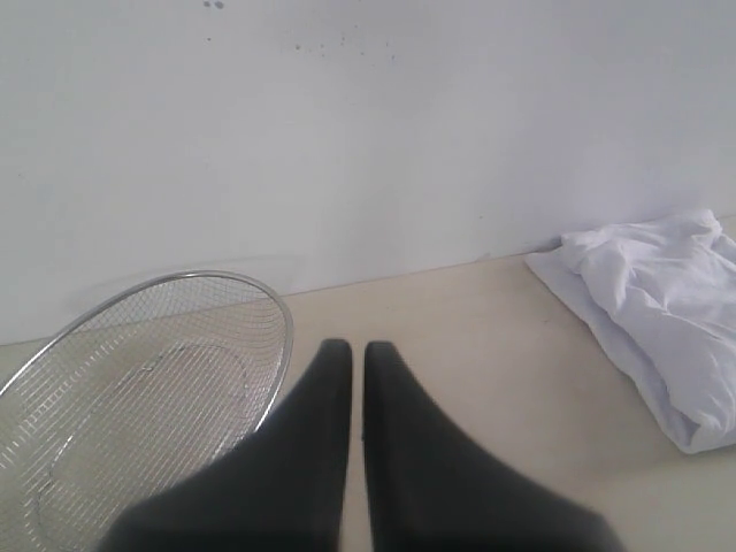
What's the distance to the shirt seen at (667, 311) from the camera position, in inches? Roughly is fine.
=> 24 inches
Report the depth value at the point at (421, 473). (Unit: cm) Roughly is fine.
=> 7 centimetres
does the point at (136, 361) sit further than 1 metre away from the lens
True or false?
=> False
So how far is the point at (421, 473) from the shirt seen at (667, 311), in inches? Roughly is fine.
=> 24 inches
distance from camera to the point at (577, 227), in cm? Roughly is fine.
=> 72 centimetres
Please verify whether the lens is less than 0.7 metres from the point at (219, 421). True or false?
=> True
